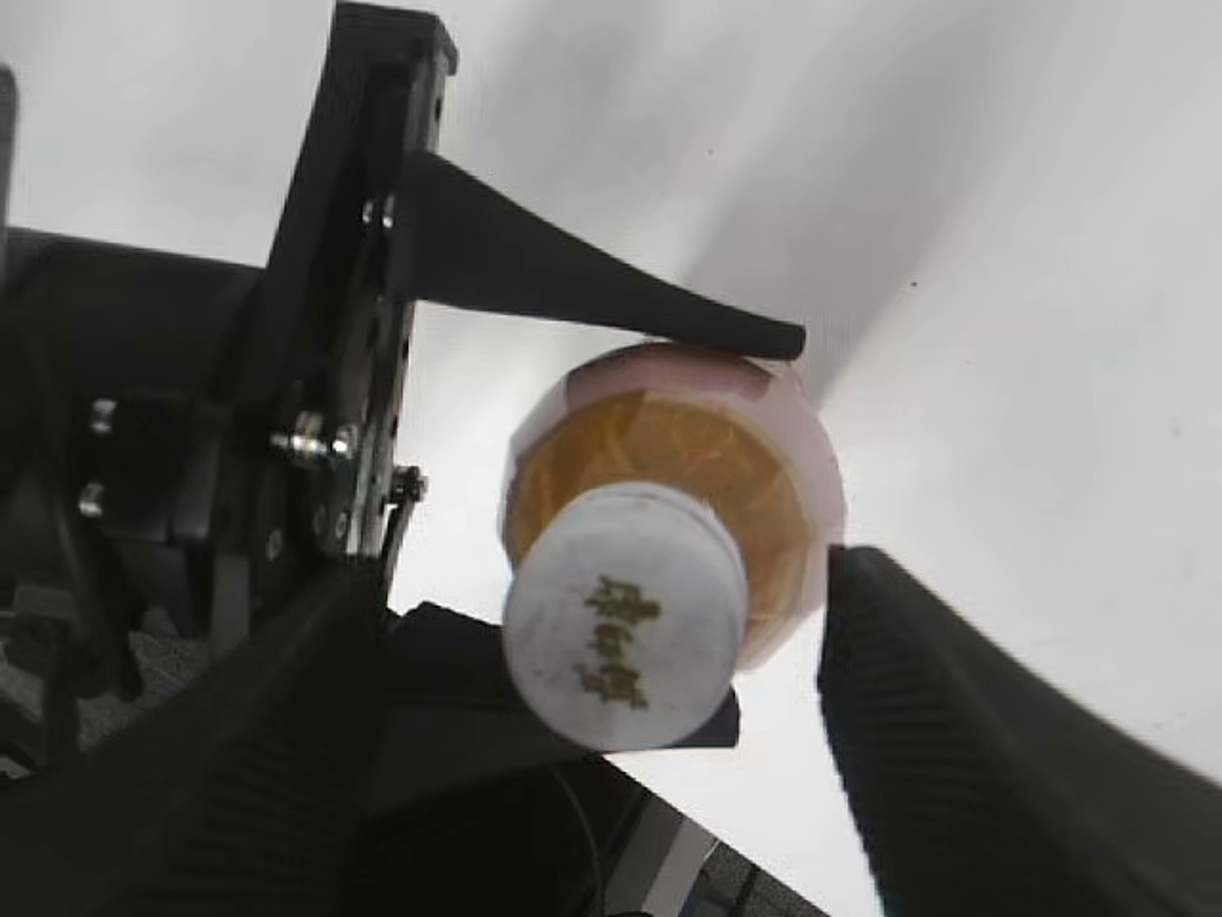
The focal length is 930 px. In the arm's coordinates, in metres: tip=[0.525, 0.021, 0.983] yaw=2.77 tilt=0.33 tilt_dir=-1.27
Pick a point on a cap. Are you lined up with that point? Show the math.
Cap: at (625, 616)
Spot straight below the gripper: (606, 618)
Offset right in the picture ≈ 0.005 m
Offset up in the picture ≈ 0.005 m
Picture right, in the arm's axes = (cos(yaw), sin(yaw)) = (cos(2.77), sin(2.77)) = (-0.932, 0.363)
Picture up, in the arm's axes = (-sin(yaw), cos(yaw)) = (-0.363, -0.932)
Move = offset right · picture right + offset up · picture up = 0.005 · (-0.932, 0.363) + 0.005 · (-0.363, -0.932) = (-0.006, -0.003) m
New position = tip + move = (0.525, 0.021) + (-0.006, -0.003) = (0.519, 0.018) m
Length of the move = √((-0.006)² + (-0.003)²) = 0.007 m
Lined up (within 0.02 m)? 0.007 < 0.02, so yes
